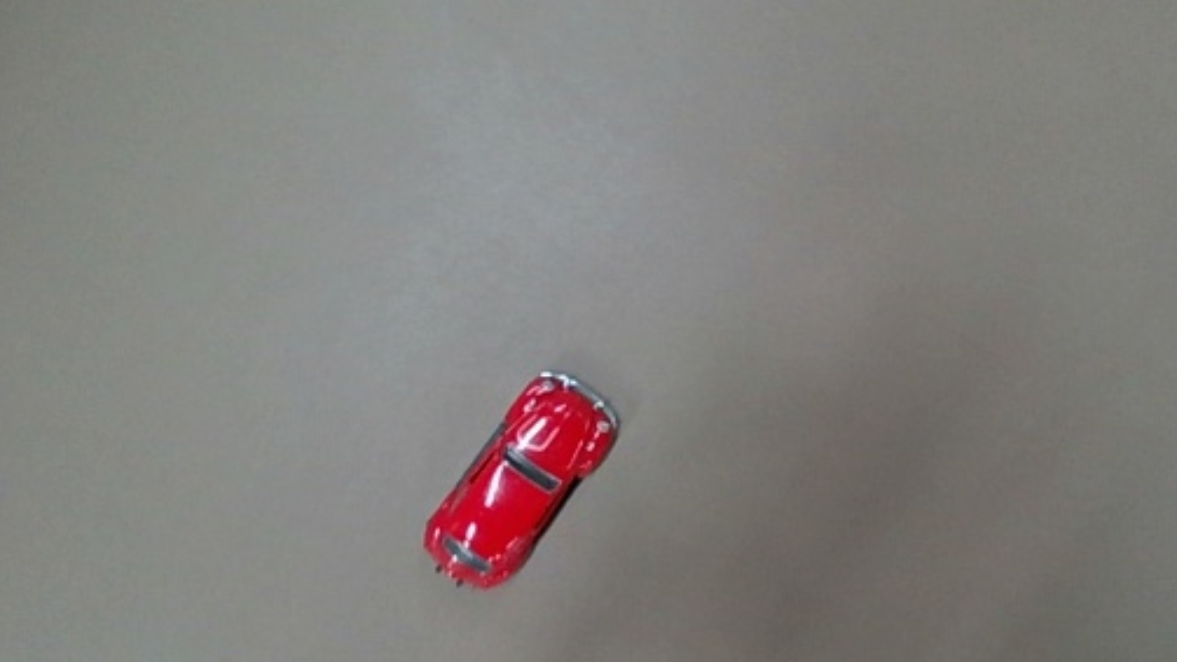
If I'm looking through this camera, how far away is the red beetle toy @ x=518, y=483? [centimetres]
40.5

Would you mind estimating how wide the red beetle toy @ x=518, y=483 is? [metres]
0.043

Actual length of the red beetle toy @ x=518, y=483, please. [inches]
4.3

